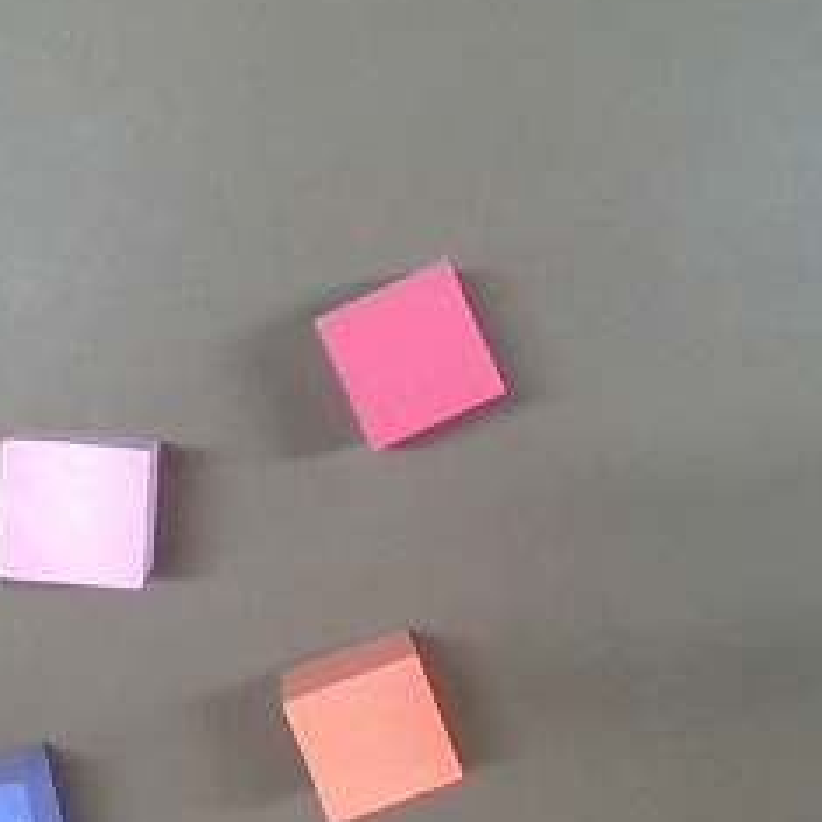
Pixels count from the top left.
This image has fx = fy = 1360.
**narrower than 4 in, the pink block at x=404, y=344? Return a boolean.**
True

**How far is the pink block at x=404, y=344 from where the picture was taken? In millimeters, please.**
557 mm

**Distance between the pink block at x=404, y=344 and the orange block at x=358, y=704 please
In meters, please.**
0.154 m

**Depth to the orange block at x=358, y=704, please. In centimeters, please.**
58.6 cm

